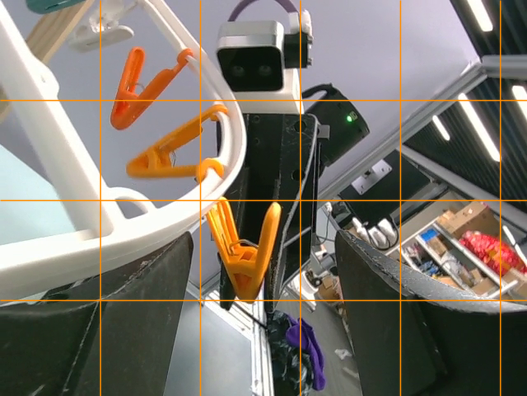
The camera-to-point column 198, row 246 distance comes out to 85.0 centimetres.
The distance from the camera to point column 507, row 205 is 424.1 centimetres.
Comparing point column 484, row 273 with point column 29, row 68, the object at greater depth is point column 484, row 273.
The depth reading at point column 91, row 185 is 9.6 centimetres.
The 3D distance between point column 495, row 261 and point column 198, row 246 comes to 394.6 centimetres.
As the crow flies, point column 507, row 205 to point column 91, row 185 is 526.0 centimetres.
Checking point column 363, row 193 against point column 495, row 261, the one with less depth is point column 363, row 193.
